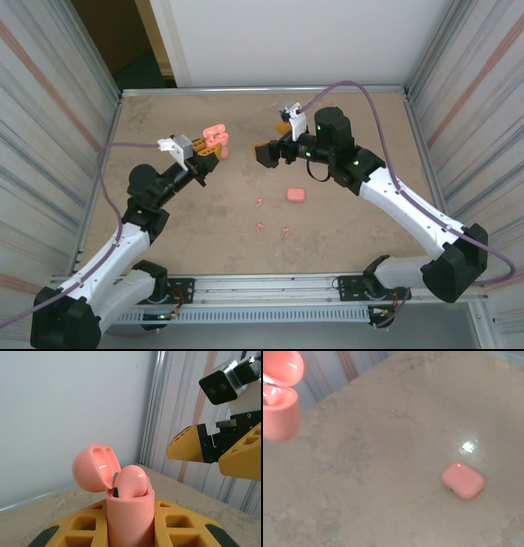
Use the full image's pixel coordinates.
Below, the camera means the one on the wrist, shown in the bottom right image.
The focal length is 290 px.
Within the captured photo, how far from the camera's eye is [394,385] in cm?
66.9

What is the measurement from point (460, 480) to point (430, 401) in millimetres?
214

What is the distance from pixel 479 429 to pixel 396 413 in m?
0.17

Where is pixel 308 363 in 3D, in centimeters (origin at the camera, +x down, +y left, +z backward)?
(-21.2, 21.2, -70.3)

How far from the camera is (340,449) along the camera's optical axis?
1.901 ft

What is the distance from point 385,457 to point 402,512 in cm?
11.7

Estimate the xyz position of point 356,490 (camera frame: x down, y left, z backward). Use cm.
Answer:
(7.0, 6.3, -50.5)

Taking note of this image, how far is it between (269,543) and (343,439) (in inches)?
9.04

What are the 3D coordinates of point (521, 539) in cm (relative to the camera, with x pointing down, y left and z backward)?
(11.5, -16.2, -39.2)

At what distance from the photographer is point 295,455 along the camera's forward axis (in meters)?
0.60

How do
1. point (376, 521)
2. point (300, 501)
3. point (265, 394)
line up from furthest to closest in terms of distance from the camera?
point (300, 501)
point (376, 521)
point (265, 394)

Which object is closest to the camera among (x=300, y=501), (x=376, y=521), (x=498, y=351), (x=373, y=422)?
(x=376, y=521)

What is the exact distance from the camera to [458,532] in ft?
1.37

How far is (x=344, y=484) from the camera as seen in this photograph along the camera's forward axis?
0.52 m

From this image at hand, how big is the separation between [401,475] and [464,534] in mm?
141

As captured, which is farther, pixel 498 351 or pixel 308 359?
pixel 308 359

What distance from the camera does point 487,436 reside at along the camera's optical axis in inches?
20.08

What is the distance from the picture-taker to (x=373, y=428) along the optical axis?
1.951 ft

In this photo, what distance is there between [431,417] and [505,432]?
137mm

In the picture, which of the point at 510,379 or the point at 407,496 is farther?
the point at 510,379

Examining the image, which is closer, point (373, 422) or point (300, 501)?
point (300, 501)

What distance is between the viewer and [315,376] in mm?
733

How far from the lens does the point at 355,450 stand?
56.6cm
